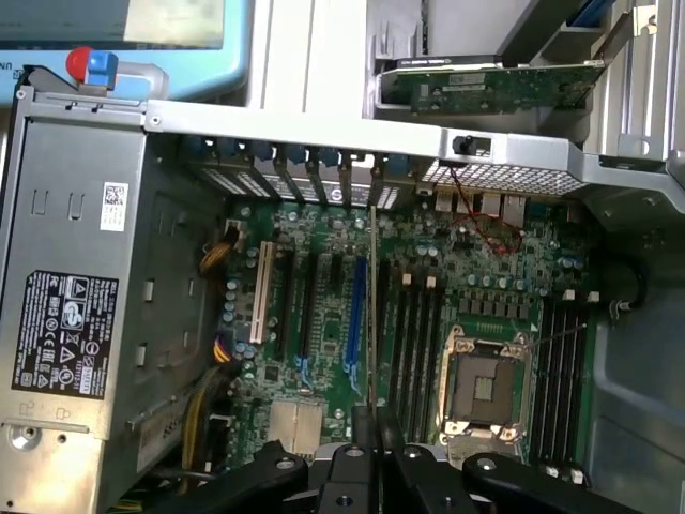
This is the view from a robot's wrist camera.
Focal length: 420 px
Input: what is distance of the surface at column 326, row 58 to the camera
Measure in centimetres.
Output: 39.7 centimeters
Input: distance camera the surface at column 228, row 231
Measure in centimetres.
Output: 31.8 centimeters
Input: In this image, which is closer: the surface at column 66, row 449 or the surface at column 158, row 493?
Output: The surface at column 66, row 449
Input: Camera-to-surface at column 133, row 168 range (centimetres)?
Output: 22.5 centimeters
Input: Which one is closer up, the surface at column 644, row 268 or the surface at column 585, row 159?
Output: The surface at column 585, row 159
Input: How far off is the surface at column 133, row 168 from the surface at column 228, row 231 (centimetres)?
Output: 10.0 centimeters
Input: Could you work out the distance between the surface at column 326, row 58 and the surface at column 585, row 159 (centimetres)?
Output: 26.1 centimeters
